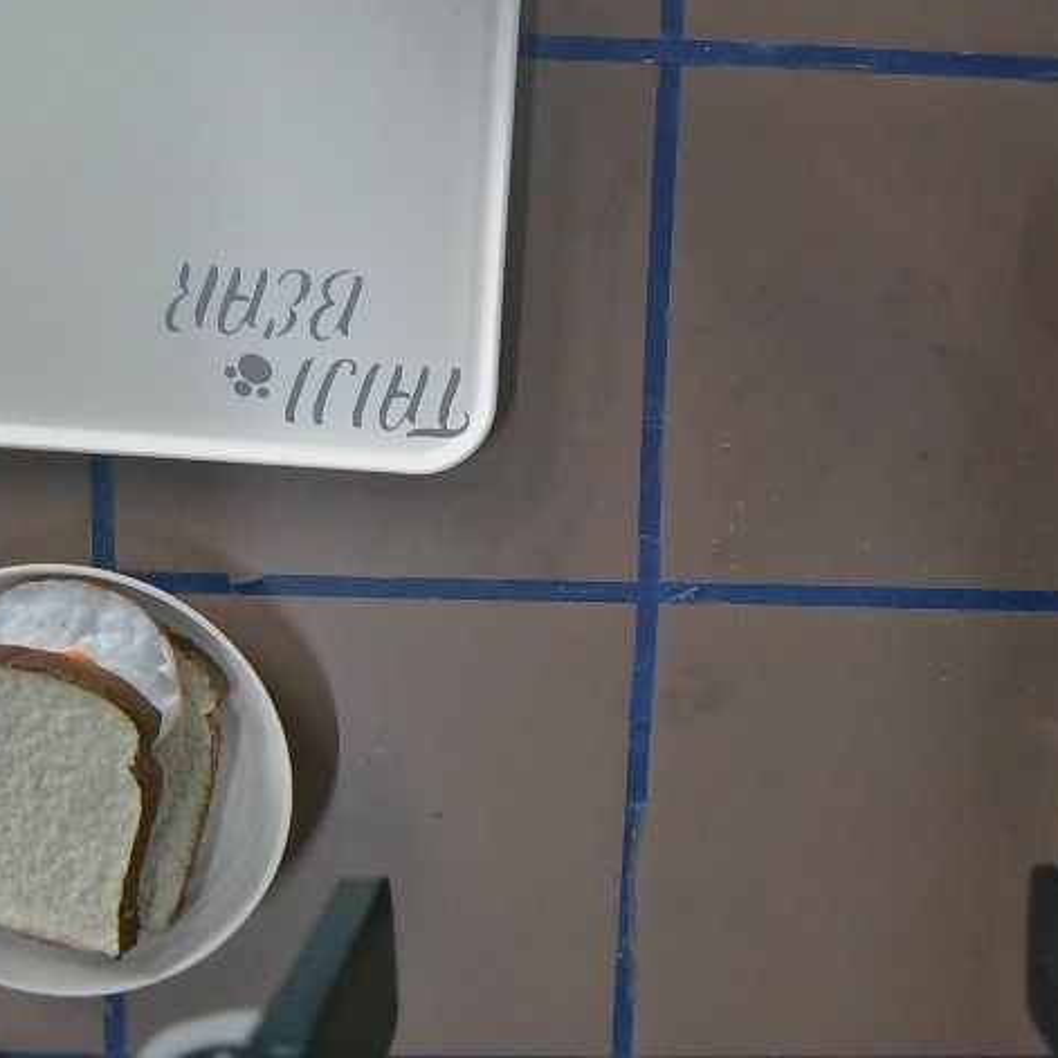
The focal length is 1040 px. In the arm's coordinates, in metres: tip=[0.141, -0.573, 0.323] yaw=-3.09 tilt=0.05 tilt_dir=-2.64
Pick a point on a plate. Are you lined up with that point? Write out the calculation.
Plate: pixel (245, 834)
Spot straight below the gripper: (627, 596)
Offset right in the image ≈ -0.176 m
Offset up in the image ≈ -0.106 m
Image right, in the arm's axes = (cos(yaw), sin(yaw)) = (cos(-3.09), sin(-3.09)) = (-0.999, -0.052)
Image up, in the arm's axes = (-sin(yaw), cos(yaw)) = (0.052, -0.999)
Move = offset right × image right + offset up × image up = -0.176 × (-0.999, -0.052) + (-0.106) × (0.052, -0.999) = (0.170, 0.115) m
Target = tip + move = (0.141, -0.573) + (0.170, 0.115) = (0.311, -0.458) m
Distance to move = √(0.170² + 0.115²) = 0.205 m
Lined up (within 0.02 m)? 0.205 ≥ 0.02, so no
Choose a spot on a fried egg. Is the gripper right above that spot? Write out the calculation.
Fried egg: pixel (75, 618)
Spot straight below the gripper: (627, 596)
Offset right in the image ≈ -0.237 m
Offset up in the image ≈ -0.001 m
Image right, in the arm's axes = (cos(yaw), sin(yaw)) = (cos(-3.09), sin(-3.09)) = (-0.999, -0.052)
Image up, in the arm's axes = (-sin(yaw), cos(yaw)) = (0.052, -0.999)
Move = offset right × image right + offset up × image up = -0.237 × (-0.999, -0.052) + (-0.001) × (0.052, -0.999) = (0.237, 0.013) m
Target = tip + move = (0.141, -0.573) + (0.237, 0.013) = (0.378, -0.560) m
Distance to move = √(0.237² + 0.013²) = 0.237 m
Lined up (within 0.02 m)? 0.237 ≥ 0.02, so no
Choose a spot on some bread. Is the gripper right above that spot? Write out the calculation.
Bread: pixel (30, 789)
Spot straight below the gripper: (627, 596)
Offset right in the image ≈ -0.256 m
Offset up in the image ≈ -0.073 m
Image right, in the arm's axes = (cos(yaw), sin(yaw)) = (cos(-3.09), sin(-3.09)) = (-0.999, -0.052)
Image up, in the arm's axes = (-sin(yaw), cos(yaw)) = (0.052, -0.999)
Move = offset right × image right + offset up × image up = -0.256 × (-0.999, -0.052) + (-0.073) × (0.052, -0.999) = (0.252, 0.086) m
Target = tip + move = (0.141, -0.573) + (0.252, 0.086) = (0.393, -0.487) m
Distance to move = √(0.252² + 0.086²) = 0.266 m
Lined up (within 0.02 m)? 0.266 ≥ 0.02, so no
